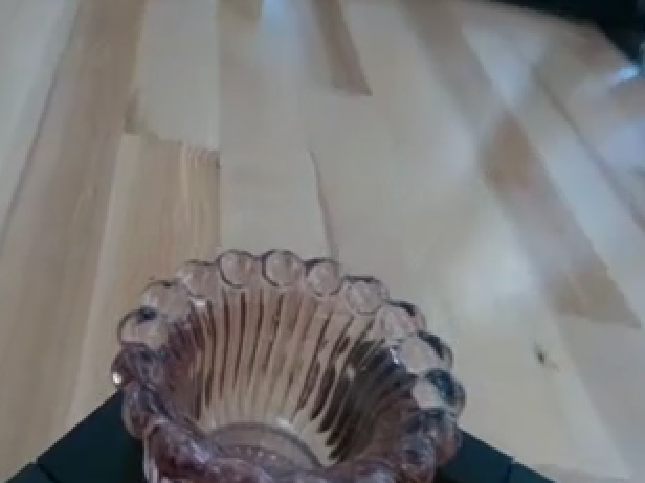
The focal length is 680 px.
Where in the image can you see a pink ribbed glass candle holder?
(283, 425)

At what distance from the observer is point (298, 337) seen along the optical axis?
97 mm

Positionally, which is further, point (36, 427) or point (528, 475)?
point (36, 427)

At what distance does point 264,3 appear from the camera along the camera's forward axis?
0.456 metres

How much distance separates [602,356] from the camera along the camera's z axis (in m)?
0.283

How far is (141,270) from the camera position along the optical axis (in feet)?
0.769

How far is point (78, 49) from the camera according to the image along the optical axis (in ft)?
1.114

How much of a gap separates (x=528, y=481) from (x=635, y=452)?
0.651ft

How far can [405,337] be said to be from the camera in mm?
89

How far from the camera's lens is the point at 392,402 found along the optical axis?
0.295 feet

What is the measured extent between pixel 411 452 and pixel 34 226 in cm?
19.5

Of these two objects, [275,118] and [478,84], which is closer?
[275,118]

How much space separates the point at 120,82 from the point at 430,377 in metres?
0.283

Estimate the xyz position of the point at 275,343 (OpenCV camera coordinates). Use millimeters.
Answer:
(-7, 15, 99)

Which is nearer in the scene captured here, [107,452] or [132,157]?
[107,452]

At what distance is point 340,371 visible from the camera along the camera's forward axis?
96 millimetres

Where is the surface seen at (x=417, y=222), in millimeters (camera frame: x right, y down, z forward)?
(40, -8, 315)

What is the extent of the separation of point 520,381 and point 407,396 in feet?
0.604
